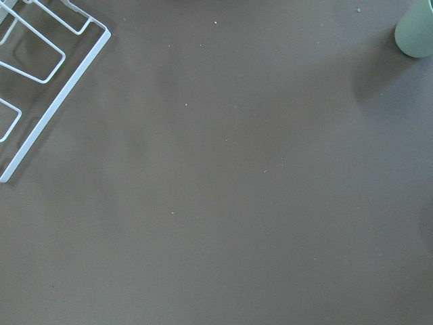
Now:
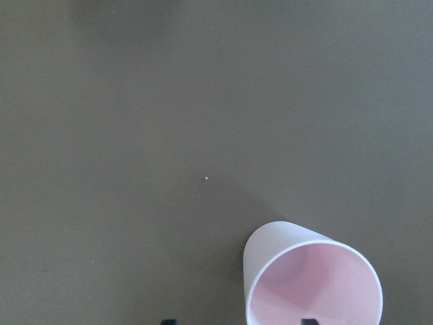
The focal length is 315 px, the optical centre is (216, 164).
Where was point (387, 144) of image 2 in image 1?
out of view
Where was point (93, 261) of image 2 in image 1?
[378, 253]
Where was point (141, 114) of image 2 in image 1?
[402, 154]
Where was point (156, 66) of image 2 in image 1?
[409, 124]
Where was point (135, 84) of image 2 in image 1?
[397, 136]
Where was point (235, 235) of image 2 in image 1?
out of view
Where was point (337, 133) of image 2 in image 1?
out of view
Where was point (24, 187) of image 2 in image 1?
[331, 204]
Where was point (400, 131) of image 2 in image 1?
out of view
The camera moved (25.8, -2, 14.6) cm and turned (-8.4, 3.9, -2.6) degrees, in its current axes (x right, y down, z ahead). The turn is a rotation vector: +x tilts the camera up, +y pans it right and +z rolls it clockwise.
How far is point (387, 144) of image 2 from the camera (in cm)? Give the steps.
Same point in image 1: out of view, so can't triangulate
Depth by eye ≈ 25.5 cm
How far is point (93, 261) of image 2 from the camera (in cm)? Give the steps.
Same point in image 1: (378, 253)
Lens distortion: small
Corrected for the turn = (378, 253) rotated by (8.4, -3.9, 2.6) degrees = (344, 209)
Disparity in x = 344 - 93 = 251 px
Pixels from centre = 344 - 216 = 128 px
Depth = (focal length * move right - pixels from centre * move ahead) / disparity = (315 * 25.8 - 128 * 14.6) / 251 = (8127 - 1868.8) / 251 = 6258.2 / 251 = 24.9 cm
